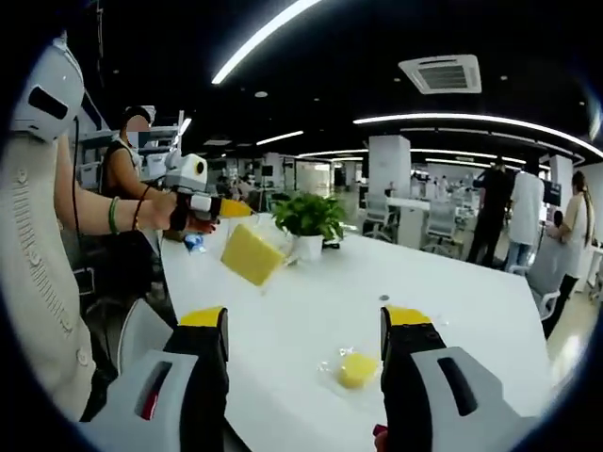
Measured from the camera, pixel (314, 154) sits behind pixel (158, 224) by 5.28 metres.
Between pixel (423, 185) and pixel (240, 235), the one closer to the camera is pixel (240, 235).
The distance of pixel (245, 61) from pixel (240, 235) is about 2.90 metres.
The vector from pixel (371, 160) to pixel (314, 154) has a length of 1.67 metres.
